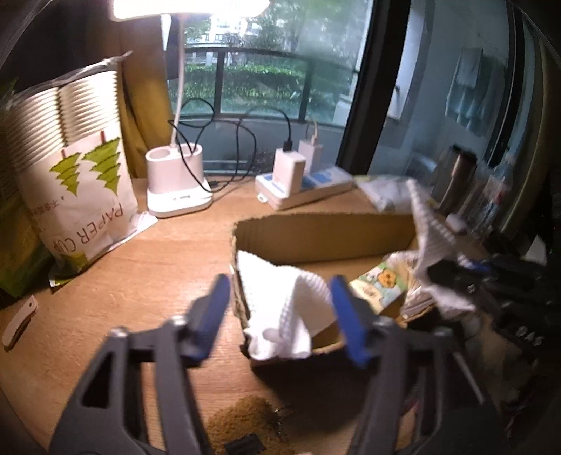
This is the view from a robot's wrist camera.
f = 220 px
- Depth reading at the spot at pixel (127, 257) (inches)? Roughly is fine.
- 8 in.
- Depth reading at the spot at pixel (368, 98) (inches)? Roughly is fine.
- 16 in.
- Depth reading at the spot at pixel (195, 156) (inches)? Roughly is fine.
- 12 in.
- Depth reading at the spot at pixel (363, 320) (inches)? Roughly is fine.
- 3 in.
